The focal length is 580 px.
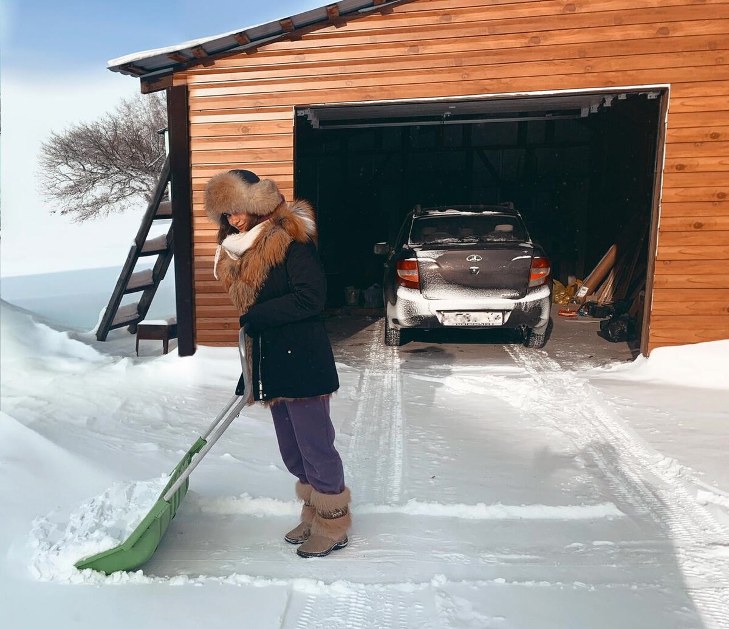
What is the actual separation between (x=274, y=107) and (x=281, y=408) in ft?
14.7

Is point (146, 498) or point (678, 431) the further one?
point (678, 431)

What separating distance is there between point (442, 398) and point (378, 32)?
3.81 meters

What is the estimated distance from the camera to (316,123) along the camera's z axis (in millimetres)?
8203

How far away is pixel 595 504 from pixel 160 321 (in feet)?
22.4

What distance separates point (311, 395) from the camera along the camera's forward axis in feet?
8.30

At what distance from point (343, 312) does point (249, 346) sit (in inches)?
304

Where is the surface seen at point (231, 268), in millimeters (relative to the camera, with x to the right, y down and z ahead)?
(-606, -208, 2625)

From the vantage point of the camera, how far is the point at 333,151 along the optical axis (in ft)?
44.5

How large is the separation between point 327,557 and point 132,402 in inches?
117

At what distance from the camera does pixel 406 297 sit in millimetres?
6453

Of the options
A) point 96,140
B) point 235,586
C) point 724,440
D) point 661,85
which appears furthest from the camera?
point 96,140

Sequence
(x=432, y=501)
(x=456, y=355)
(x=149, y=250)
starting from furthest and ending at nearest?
(x=149, y=250) → (x=456, y=355) → (x=432, y=501)

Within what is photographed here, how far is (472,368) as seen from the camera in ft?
19.9

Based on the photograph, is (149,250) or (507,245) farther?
(149,250)

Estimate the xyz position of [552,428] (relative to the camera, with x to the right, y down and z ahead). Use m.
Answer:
(1.43, 0.86, 4.37)

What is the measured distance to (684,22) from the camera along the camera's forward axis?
5539mm

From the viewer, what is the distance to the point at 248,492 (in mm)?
3311

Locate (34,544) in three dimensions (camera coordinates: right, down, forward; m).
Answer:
(-1.47, 1.03, 2.57)

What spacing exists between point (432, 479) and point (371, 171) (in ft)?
36.0

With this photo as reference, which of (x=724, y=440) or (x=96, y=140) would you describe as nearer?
(x=724, y=440)

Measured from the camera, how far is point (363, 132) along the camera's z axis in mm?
13594

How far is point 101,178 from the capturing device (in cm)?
2645
